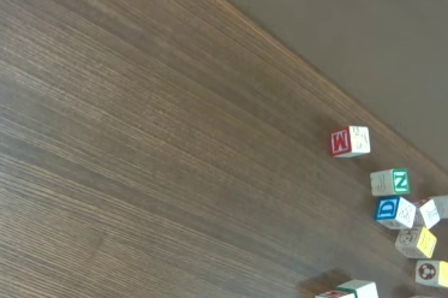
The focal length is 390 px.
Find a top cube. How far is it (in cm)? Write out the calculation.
Pixel: (350, 138)
Endpoints: (332, 141), (369, 141)
Span in pixels = 369 − 332 = 37 px
Actual span ≈ 4.0 cm
Distance from the camera = focal length × actual span / span in pixels = 390 × 4.0 / 37 = 42.2 cm
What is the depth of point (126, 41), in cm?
36.5
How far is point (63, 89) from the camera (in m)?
0.34
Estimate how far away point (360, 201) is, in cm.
47.4
